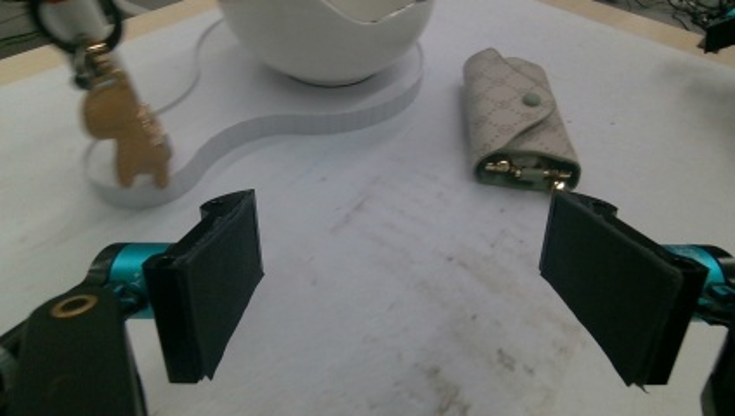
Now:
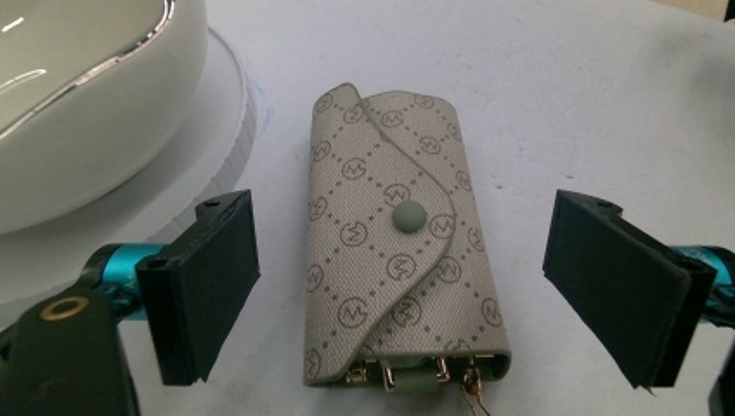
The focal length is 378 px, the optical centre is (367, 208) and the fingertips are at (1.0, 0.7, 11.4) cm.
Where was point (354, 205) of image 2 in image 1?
[501, 95]
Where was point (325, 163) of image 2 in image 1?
[480, 80]
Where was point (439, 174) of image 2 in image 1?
[542, 92]
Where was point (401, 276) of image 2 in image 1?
[529, 119]
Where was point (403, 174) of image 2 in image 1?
[526, 84]
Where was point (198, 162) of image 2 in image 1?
[392, 85]
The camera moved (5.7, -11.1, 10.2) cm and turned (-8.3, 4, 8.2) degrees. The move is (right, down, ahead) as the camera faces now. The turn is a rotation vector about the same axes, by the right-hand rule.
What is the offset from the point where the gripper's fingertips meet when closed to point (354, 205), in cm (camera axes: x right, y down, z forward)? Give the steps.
In image 1: (501, 95)
Lens distortion: small
With the camera's turn undone = (501, 95) rotated by (8.3, -4, -8.2) degrees = (457, 18)
Shift in y = 18 − 205 = -187 px
Pixels from centre = 18 − 208 = -190 px
Depth = (focal length × move down − pixels from centre × move ahead) / shift = (378 × (-11.1) − (-190) × 10.2) / (-187) = (-4195.8 − (-1938)) / (-187) = -2257.8 / (-187) = 12.1 cm
Right of the camera = (x − centre x) × depth / focal length = (354 − 367) × 12.1 / 378 = -0.4 cm
Down from the camera = (y − centre y) × depth / focal length = (205 − 208) × 12.1 / 378 = -0.1 cm
Offset = (right, down, depth) − fingertips = (-0.4, -0.1, 12.1) − (1.0, 0.7, 11.4) = (-1.4, -0.8, 0.7) cm
Would the fingertips close on that exact spot? maybe
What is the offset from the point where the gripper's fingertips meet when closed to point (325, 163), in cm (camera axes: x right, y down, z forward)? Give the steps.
In image 1: (480, 80)
Lens distortion: small
With the camera's turn undone = (480, 80) rotated by (8.3, -4, -8.2) degrees = (434, 4)
Shift in y = 4 − 163 = -159 px
Pixels from centre = 4 − 208 = -204 px
Depth = (focal length × move down − pixels from centre × move ahead) / shift = (378 × (-11.1) − (-204) × 10.2) / (-159) = (-4195.8 − (-2080.8)) / (-159) = -2115 / (-159) = 13.3 cm
Right of the camera = (x − centre x) × depth / focal length = (325 − 367) × 13.3 / 378 = -1.5 cm
Down from the camera = (y − centre y) × depth / focal length = (163 − 208) × 13.3 / 378 = -1.6 cm
Offset = (right, down, depth) − fingertips = (-1.5, -1.6, 13.3) − (1.0, 0.7, 11.4) = (-2.5, -2.3, 1.9) cm
Would the fingertips close on that exact spot? no
